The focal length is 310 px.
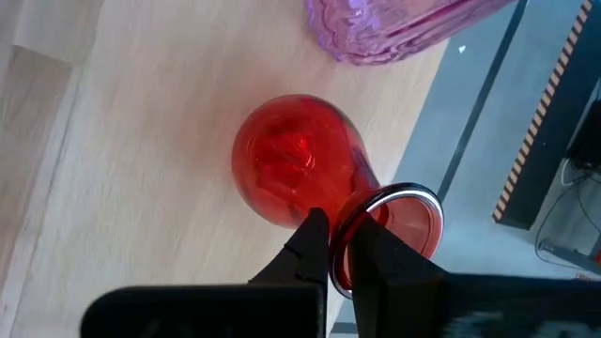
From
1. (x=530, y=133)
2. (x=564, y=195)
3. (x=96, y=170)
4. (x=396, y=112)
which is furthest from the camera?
(x=564, y=195)

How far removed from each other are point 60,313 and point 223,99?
5.54 inches

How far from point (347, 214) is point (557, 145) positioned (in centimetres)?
256.2

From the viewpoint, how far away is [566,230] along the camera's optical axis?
233.2 centimetres

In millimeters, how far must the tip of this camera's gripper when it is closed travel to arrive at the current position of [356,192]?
13

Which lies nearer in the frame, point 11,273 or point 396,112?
point 396,112

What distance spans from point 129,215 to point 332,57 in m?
0.143

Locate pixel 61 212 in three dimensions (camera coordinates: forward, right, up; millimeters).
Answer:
(145, -119, -21)

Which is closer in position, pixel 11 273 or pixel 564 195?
pixel 11 273

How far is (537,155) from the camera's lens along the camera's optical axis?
1962 mm

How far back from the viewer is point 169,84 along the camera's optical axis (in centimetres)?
15.0

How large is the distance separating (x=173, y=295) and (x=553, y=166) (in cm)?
266.3

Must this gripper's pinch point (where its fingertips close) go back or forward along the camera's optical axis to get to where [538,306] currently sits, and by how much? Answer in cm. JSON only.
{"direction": "back", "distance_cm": 7.4}

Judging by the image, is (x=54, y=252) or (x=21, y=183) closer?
(x=54, y=252)

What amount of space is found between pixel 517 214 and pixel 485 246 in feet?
1.031

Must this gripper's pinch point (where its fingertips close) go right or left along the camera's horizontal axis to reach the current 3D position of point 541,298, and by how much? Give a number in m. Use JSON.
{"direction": "right", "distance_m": 0.017}

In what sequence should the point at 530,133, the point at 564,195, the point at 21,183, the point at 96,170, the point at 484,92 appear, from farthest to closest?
1. the point at 564,195
2. the point at 530,133
3. the point at 484,92
4. the point at 21,183
5. the point at 96,170

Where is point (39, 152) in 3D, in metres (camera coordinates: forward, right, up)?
(0.254, -0.225, 0.014)

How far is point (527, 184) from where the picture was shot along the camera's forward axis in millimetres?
1998

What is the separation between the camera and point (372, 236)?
0.080 meters

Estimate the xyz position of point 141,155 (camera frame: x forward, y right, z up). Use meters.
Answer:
(0.154, -0.084, 0.007)

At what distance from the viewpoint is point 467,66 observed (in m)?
1.551

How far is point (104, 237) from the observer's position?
0.513 feet

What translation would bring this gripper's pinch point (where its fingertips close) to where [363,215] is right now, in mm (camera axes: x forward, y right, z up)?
(-16, 7, 4)

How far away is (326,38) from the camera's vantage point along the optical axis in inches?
6.58

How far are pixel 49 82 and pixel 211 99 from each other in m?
0.183

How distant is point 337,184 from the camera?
122 millimetres
